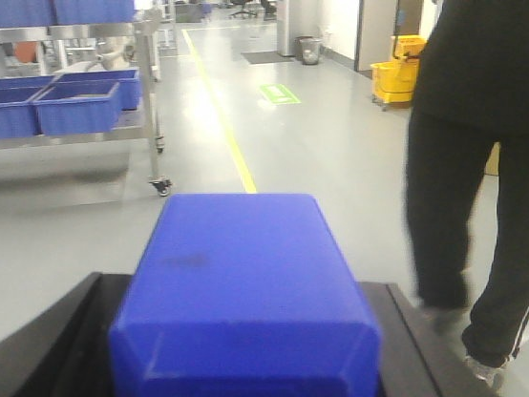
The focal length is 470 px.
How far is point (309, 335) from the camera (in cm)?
7.1
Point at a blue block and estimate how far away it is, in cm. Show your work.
Position in the image: (245, 328)
Edges: (112, 326), (377, 326)
Apparent size = 377 - 112 = 265 px
Actual size ≈ 4.1 cm
Depth = focal length * actual size / apparent size = 470 * 4.1 / 265 = 7.3 cm
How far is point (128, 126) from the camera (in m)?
2.297
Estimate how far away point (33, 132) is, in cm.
219.6
